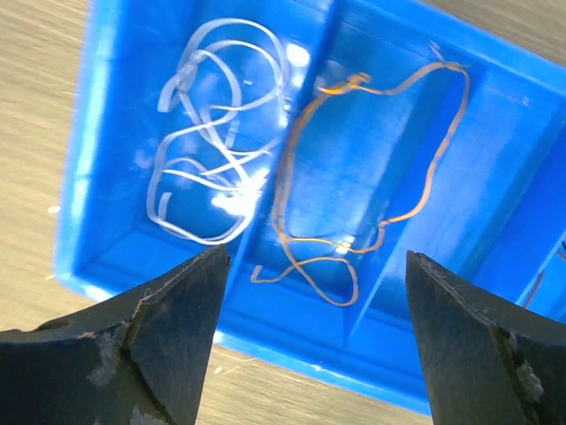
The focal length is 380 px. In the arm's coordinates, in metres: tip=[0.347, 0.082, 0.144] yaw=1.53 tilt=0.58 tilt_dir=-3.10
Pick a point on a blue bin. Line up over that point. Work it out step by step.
Blue bin: at (555, 141)
Going straight down, the gripper lands at: (328, 184)
Offset right in the picture ~ 0.149 m
Offset up in the picture ~ 0.032 m
Picture right, in the arm's axes = (cos(yaw), sin(yaw)) = (cos(1.53), sin(1.53)) = (0.041, 0.999)
Picture up, in the arm's axes = (-sin(yaw), cos(yaw)) = (-0.999, 0.041)
Move = offset right * picture right + offset up * picture up = 0.149 * (0.041, 0.999) + 0.032 * (-0.999, 0.041) = (-0.026, 0.150) m
Target = tip + move = (0.347, 0.082) + (-0.026, 0.150) = (0.321, 0.232) m
Distance to move = sqrt((-0.026)**2 + 0.150**2) = 0.152 m
Lined up before moving (within 0.02 m)? 0.152 >= 0.02, so no
